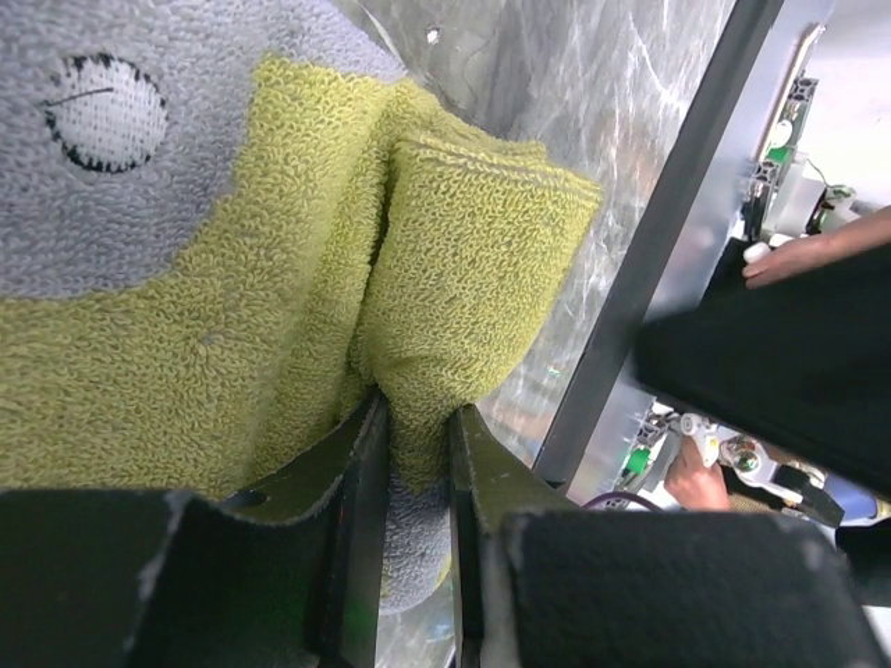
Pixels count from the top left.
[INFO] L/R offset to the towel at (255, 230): 2.7 centimeters left
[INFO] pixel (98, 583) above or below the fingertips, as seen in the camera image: below
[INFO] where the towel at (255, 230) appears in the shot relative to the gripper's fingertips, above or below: above
